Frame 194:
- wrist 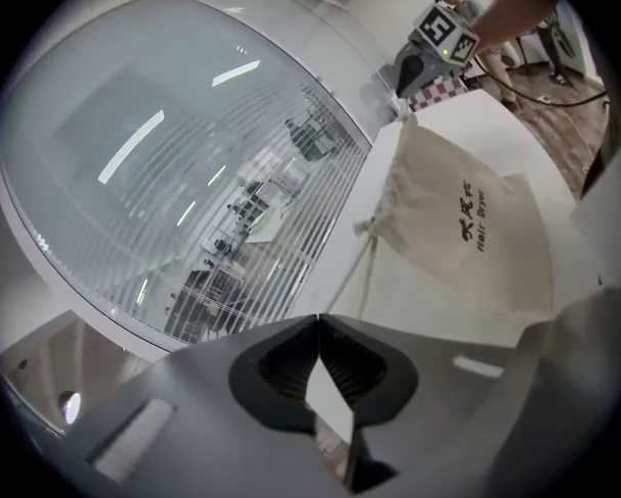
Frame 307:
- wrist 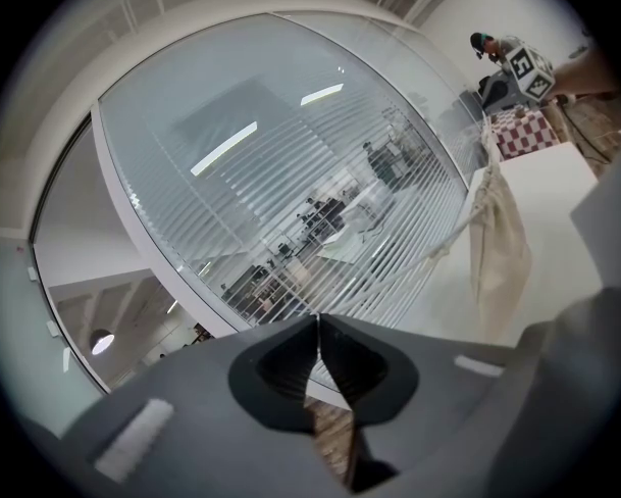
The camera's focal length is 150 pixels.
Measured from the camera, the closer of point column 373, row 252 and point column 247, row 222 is point column 247, row 222.
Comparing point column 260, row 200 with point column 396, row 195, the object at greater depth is point column 396, row 195.
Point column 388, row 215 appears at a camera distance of 17.8 in.
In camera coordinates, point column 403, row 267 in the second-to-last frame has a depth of 10.0 in.
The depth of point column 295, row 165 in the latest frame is 15.4 in.
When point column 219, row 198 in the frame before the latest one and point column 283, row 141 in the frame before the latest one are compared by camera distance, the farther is point column 283, row 141 in the frame before the latest one.
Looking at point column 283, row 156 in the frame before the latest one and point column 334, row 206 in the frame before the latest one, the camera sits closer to point column 283, row 156 in the frame before the latest one.
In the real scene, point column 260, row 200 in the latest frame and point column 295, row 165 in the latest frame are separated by 5.4 in, point to point.
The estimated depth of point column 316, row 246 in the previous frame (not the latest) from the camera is 19.3 in.
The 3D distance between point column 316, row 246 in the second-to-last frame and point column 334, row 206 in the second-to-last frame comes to 6.4 in.
